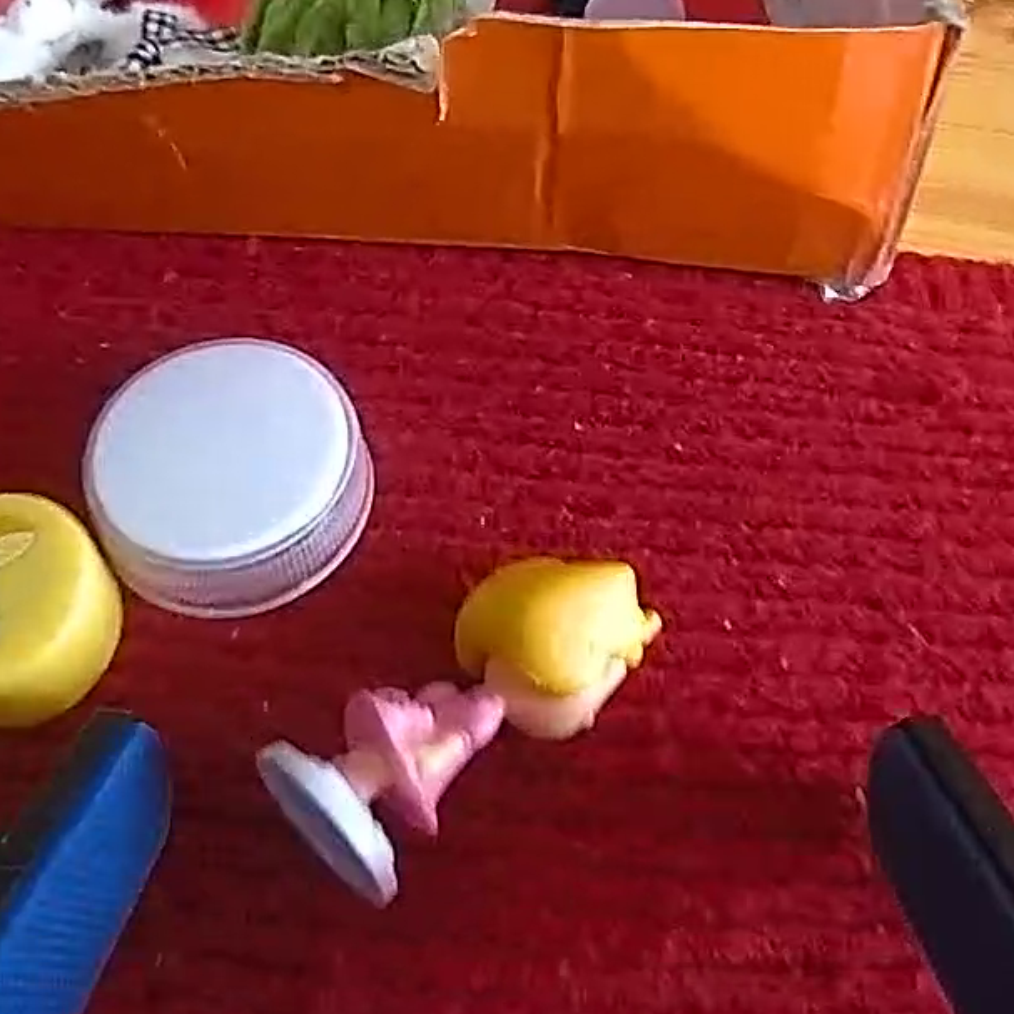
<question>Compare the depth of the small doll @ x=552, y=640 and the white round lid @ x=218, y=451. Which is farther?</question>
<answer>The white round lid</answer>
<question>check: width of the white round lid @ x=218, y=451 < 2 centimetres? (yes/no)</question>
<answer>No</answer>
